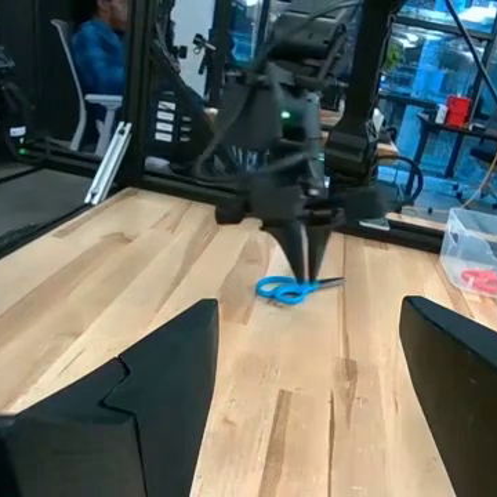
Q1. Give the depth of the blue scissors located at (278, 289) relative to the camera.
A1. around 520 millimetres

Q2. Which side would I find the blue scissors located at (278, 289) on relative to my fingers, left or right?
A2. left

